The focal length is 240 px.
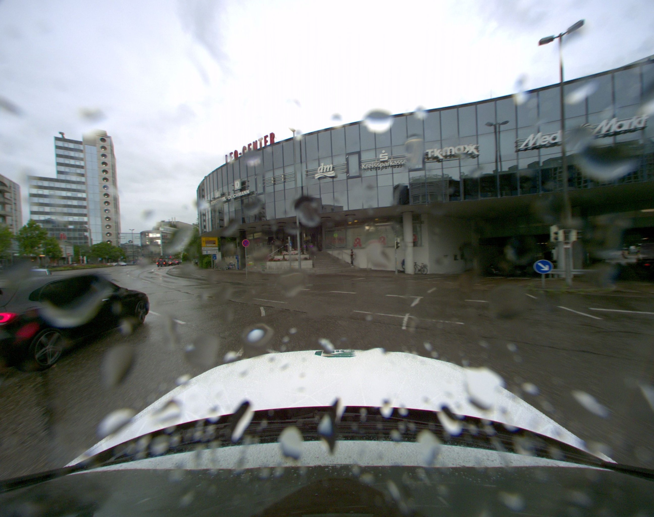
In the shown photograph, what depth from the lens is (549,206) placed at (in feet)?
71.8

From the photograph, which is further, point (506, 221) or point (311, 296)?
point (506, 221)

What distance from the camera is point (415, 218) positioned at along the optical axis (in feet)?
78.5

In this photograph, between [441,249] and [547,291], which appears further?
[441,249]

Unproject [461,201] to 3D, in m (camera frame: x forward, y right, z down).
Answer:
(17.76, 9.44, -3.99)

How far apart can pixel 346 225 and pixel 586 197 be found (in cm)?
1891

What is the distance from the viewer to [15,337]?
11.1ft

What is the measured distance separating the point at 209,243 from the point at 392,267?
31037mm

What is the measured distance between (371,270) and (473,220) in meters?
16.2

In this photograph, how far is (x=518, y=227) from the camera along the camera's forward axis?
2751cm

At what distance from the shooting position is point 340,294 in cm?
1074

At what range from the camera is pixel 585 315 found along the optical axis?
235 inches

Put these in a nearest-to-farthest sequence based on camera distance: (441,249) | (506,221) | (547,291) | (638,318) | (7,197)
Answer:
(638,318)
(547,291)
(441,249)
(506,221)
(7,197)

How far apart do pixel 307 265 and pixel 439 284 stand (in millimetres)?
11921

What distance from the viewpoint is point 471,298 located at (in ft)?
29.2

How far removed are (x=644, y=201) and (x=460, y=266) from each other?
592 inches

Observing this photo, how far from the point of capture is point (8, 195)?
6289 centimetres

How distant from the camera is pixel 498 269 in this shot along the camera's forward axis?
29566 millimetres

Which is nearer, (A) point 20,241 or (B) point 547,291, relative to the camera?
(B) point 547,291

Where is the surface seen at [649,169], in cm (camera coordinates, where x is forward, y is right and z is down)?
(1446, 1879, -510)

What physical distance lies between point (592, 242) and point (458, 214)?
87.1ft

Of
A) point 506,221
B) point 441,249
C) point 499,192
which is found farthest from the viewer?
point 506,221

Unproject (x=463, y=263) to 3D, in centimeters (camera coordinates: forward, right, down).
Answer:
(2834, 1529, 71)
